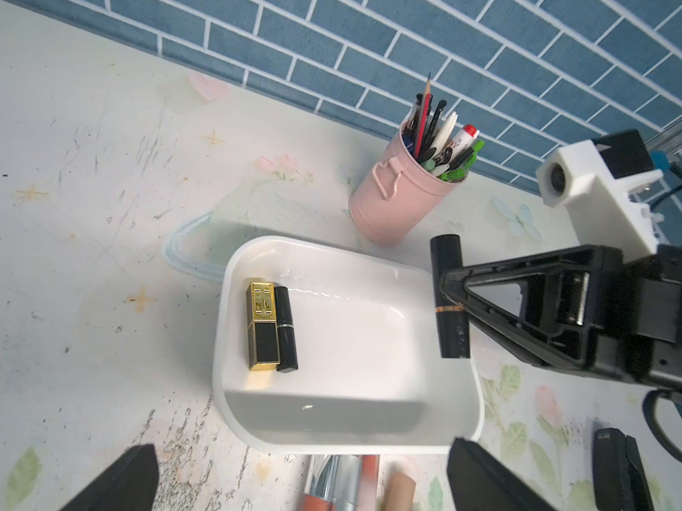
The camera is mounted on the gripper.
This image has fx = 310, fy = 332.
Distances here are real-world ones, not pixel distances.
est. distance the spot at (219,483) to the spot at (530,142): 0.724 m.
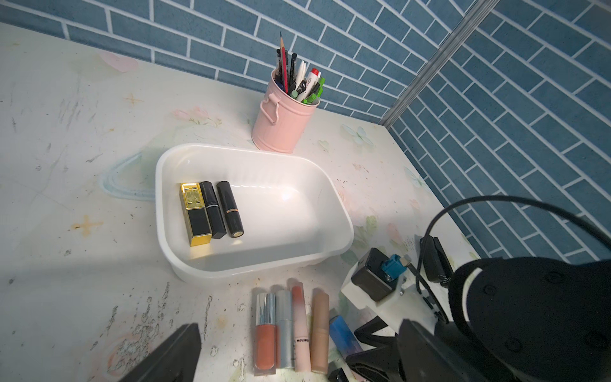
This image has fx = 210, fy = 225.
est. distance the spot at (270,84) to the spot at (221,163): 0.154 m.
